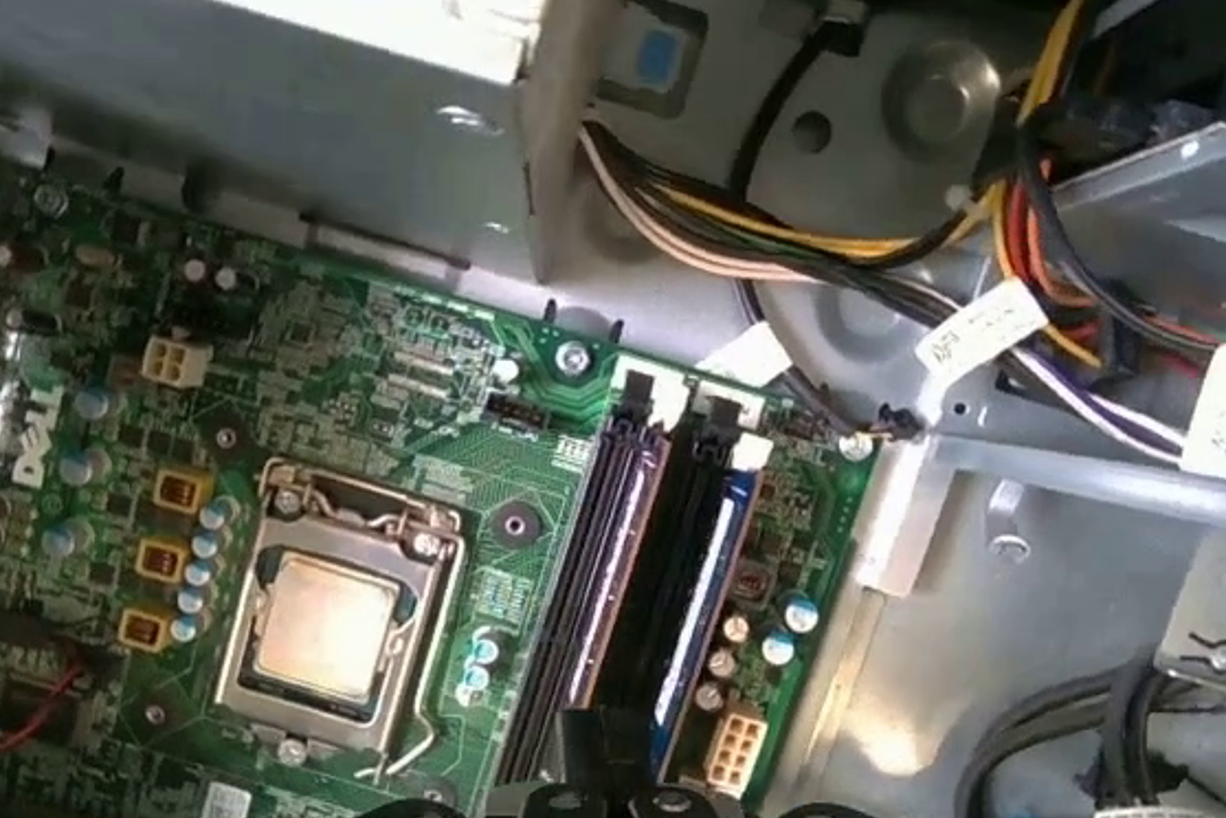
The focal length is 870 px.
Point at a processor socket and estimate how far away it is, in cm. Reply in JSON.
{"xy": [357, 559], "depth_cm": 21.2}
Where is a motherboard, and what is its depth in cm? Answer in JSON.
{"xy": [297, 526], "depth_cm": 21.2}
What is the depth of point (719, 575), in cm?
19.2
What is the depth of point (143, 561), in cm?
21.2
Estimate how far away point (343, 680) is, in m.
0.216
